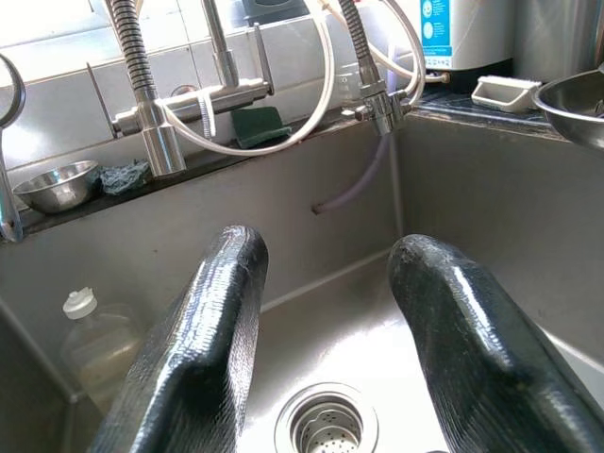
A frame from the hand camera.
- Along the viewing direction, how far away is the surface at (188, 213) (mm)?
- 457 millimetres.
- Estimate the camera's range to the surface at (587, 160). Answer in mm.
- 310 millimetres.
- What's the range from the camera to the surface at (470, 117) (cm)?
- 41 centimetres.
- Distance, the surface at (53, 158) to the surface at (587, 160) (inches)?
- 21 inches.
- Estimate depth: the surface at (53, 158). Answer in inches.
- 17 inches.
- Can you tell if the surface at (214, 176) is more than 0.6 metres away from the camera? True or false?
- False.
